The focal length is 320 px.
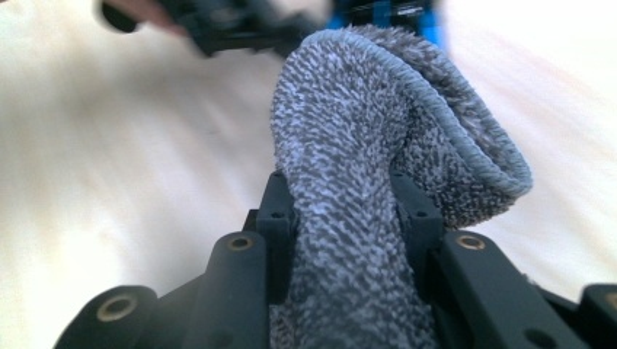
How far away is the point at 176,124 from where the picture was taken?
0.196 meters

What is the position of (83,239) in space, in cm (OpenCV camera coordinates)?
(-12.2, 3.6, 17.1)

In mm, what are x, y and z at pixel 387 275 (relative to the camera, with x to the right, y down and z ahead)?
(16, 21, 65)

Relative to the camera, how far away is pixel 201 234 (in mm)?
161

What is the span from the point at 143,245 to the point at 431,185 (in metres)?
0.145

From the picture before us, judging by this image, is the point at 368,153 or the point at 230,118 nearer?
the point at 368,153

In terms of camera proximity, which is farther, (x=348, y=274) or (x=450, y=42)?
(x=450, y=42)

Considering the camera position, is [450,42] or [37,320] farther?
[450,42]

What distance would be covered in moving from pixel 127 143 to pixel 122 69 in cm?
6.8

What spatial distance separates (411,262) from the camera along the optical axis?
0.072m

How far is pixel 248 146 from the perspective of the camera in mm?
180

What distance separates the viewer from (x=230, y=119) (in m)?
0.190

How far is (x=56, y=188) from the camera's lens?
0.623 feet

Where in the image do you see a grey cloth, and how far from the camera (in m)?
[364,146], 0.081 m

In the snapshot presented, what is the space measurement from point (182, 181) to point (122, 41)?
0.468ft

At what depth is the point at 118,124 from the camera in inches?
8.04

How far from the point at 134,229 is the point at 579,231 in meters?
0.213

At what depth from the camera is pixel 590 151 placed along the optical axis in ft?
0.488
